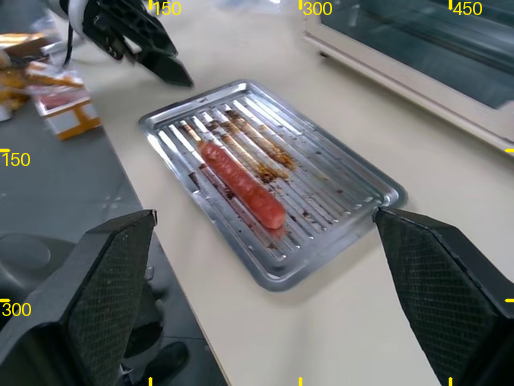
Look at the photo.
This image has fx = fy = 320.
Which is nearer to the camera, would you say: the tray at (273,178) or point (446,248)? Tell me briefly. point (446,248)
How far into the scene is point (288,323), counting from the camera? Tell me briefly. Maybe 7.9 inches.
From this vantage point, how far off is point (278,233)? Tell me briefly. 9.6 inches, roughly.
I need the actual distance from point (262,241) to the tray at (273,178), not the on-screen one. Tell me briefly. About 2.7 inches, straight-line.
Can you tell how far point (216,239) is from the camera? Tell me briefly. Estimated at 9.8 inches.
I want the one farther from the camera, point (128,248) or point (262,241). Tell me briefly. Point (262,241), it's more distant.
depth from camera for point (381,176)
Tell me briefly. I'd estimate 10.9 inches.
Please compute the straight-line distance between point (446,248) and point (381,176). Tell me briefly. About 8.7 inches.
